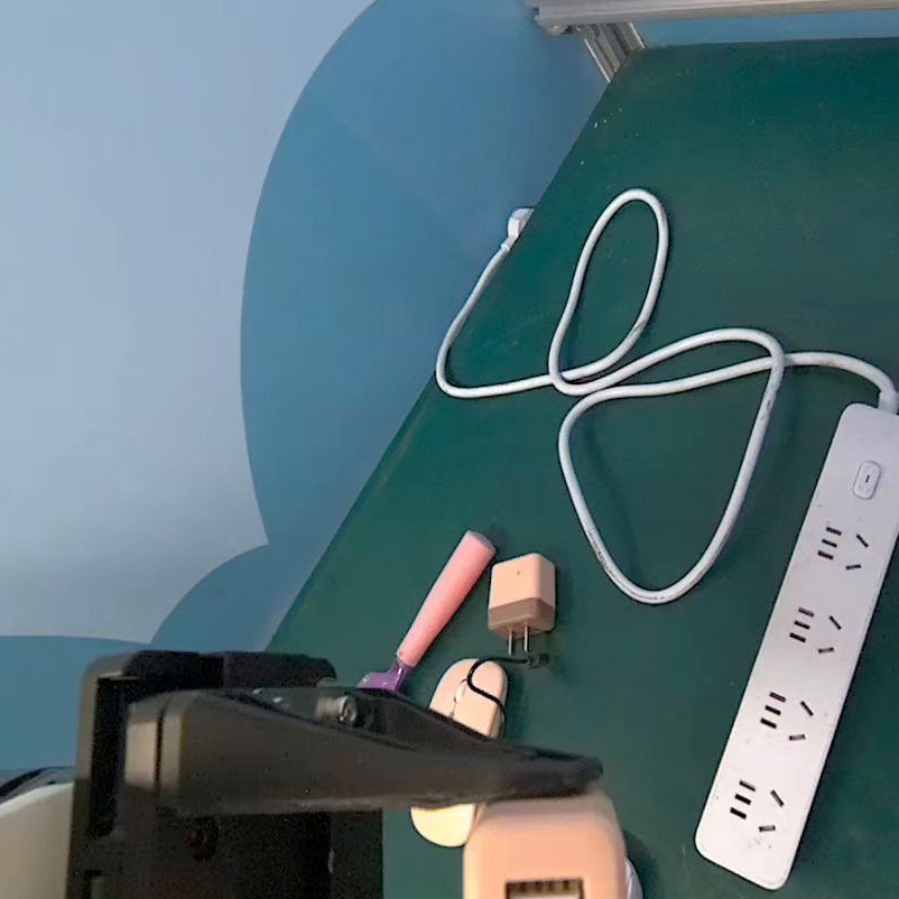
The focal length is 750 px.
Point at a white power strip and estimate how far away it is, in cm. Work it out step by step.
Position in the image: (770, 768)
Edges: (735, 873), (889, 413)
Size in pixels = sqrt((889 - 735)**2 + (873 - 413)**2) = 485 px
Real size ~ 23.2 cm
Depth = focal length * real size / size in pixels = 750 * 23.2 / 485 = 35.9 cm
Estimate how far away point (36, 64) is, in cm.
49.5
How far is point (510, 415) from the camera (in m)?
0.619
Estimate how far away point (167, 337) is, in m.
0.595
